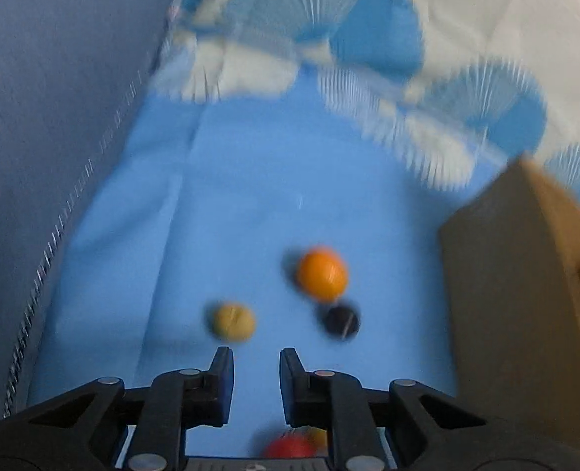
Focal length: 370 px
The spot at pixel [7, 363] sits 132 mm from the camera.
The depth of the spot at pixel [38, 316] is 175 mm.
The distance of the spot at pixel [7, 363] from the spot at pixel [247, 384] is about 150 mm.
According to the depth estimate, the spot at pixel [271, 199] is 322 mm from the camera.
